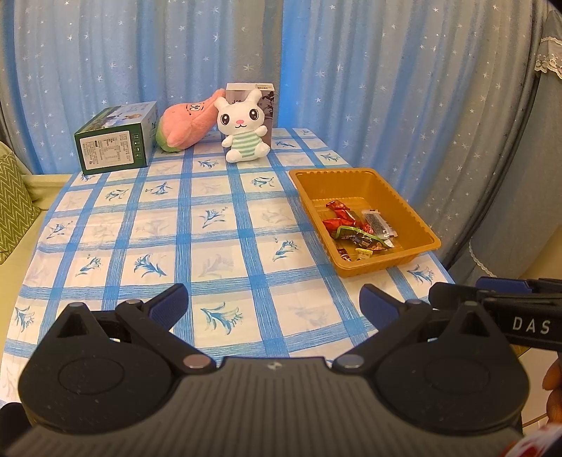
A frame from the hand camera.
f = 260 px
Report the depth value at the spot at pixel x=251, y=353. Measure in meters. 0.31 m
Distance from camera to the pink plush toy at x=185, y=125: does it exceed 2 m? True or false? false
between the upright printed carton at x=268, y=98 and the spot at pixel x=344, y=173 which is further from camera the upright printed carton at x=268, y=98
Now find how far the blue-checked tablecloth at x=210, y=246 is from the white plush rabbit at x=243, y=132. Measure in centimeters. 34 cm
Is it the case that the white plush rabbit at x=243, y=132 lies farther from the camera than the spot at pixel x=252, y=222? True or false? true
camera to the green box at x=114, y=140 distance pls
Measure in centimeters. 57 cm
